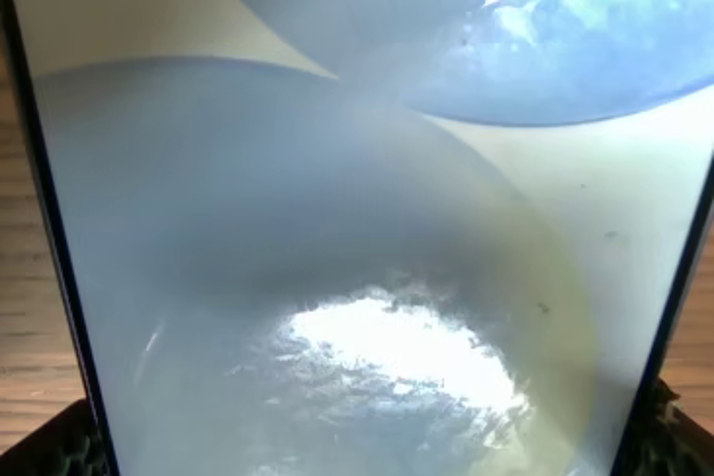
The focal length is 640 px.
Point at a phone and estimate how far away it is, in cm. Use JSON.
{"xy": [384, 89], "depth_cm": 6.6}
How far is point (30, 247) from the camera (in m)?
0.150
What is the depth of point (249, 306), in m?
0.078
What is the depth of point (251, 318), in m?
0.079
